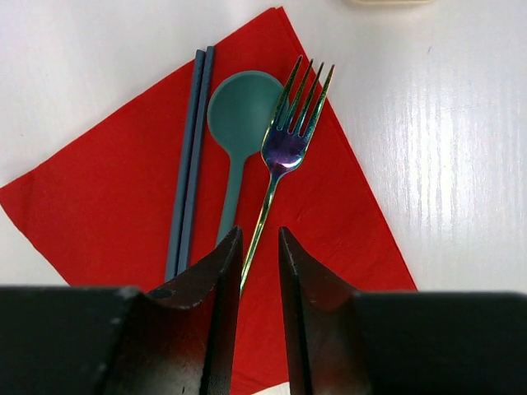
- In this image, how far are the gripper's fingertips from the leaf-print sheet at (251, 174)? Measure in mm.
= leaf-print sheet not visible
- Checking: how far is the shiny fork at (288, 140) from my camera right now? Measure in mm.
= 169
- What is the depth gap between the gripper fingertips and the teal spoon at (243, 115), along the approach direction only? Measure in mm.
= 59
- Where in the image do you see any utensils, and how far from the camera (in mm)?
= (239, 156), 177 millimetres
